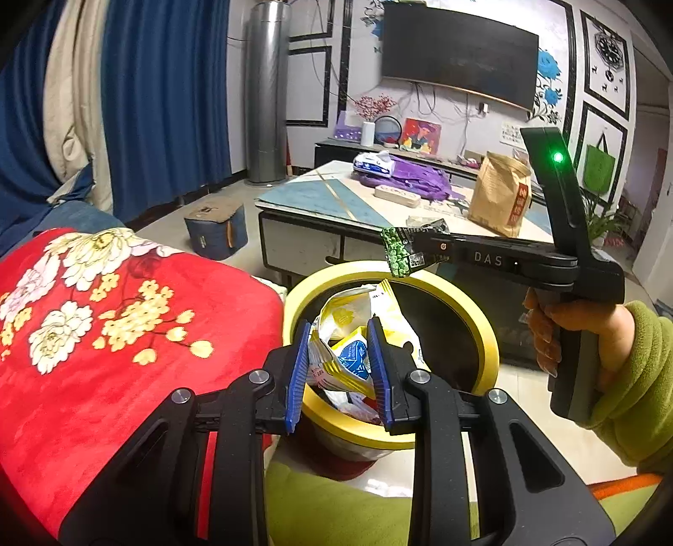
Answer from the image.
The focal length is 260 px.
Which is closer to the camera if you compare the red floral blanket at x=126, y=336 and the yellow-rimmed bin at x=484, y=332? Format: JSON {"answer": "red floral blanket"}
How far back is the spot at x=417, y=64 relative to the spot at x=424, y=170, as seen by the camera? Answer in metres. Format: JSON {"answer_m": 0.43}
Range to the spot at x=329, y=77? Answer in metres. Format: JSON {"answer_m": 1.84}
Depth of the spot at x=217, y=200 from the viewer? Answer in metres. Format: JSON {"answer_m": 1.32}
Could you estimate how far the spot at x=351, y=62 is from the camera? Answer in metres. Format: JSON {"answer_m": 1.70}
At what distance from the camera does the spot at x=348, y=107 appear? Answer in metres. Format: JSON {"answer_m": 1.94}
